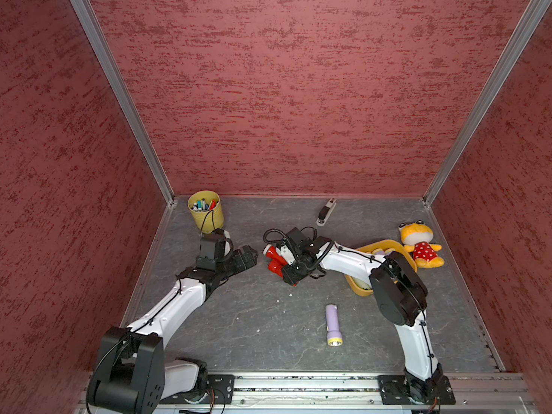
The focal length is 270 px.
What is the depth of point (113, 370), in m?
0.418
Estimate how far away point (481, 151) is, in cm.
95.3
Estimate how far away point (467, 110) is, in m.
0.955
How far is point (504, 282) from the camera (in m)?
0.844
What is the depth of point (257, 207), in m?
1.198
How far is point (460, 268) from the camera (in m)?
1.063
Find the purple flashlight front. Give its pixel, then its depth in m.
(334, 337), 0.818 m
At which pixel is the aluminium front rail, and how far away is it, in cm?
(251, 389), 76.6 cm
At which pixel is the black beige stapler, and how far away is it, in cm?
(325, 212), 111.7 cm
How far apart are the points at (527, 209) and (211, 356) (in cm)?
100.6
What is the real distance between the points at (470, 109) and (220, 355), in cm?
116.5
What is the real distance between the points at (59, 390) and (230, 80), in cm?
96.8
